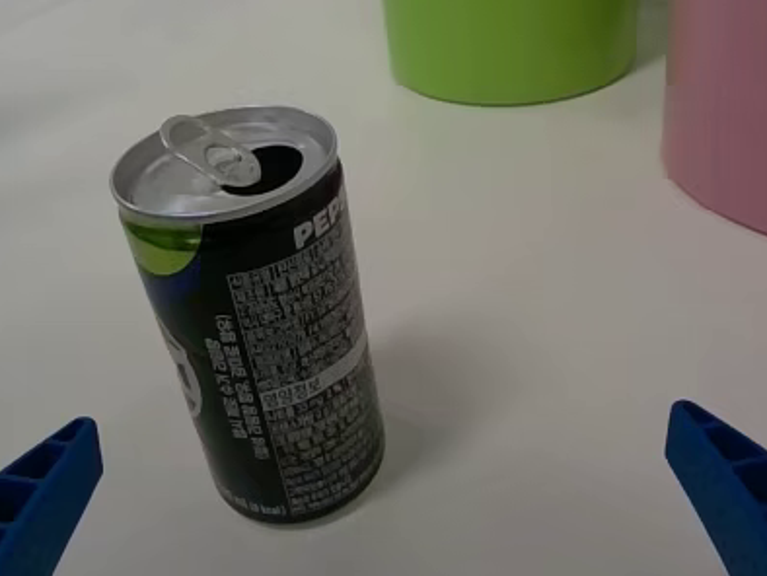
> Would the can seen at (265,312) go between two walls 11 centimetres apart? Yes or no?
yes
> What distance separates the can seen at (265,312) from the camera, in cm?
16.9 centimetres
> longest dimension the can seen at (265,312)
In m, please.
0.112 metres
